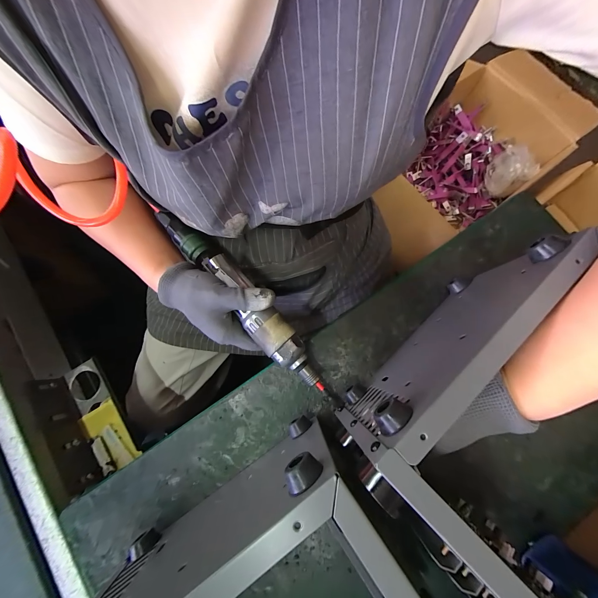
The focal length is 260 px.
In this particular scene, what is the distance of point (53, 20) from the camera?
0.149 meters

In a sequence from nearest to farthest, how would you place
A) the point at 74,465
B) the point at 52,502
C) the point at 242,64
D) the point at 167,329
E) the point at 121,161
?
the point at 242,64, the point at 121,161, the point at 52,502, the point at 74,465, the point at 167,329

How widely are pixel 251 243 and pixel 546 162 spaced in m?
0.742

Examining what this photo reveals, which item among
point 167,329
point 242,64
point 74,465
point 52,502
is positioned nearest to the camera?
point 242,64

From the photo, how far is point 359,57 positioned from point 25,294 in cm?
55.4

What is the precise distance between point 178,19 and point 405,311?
1.056ft

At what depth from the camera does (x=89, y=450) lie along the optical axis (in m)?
0.339

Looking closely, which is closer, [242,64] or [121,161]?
[242,64]

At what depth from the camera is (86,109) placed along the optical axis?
18.8 cm

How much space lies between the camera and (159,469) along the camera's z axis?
276 millimetres

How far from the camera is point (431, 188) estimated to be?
0.685 m

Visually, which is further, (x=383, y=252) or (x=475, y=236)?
(x=383, y=252)

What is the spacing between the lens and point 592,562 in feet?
0.785

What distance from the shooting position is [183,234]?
11.78 inches

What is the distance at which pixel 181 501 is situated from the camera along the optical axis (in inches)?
10.65

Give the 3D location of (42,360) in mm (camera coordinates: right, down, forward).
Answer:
(-368, 89, 368)

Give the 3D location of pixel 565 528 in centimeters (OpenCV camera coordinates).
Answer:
(27.9, 24.0, 26.8)

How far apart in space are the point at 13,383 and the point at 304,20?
0.468m

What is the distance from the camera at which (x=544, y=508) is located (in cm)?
27.4

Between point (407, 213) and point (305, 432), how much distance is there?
18.41 inches

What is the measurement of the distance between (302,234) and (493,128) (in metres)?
0.695

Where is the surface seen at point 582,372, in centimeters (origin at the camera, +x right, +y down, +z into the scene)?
(17.1, 4.4, 15.4)
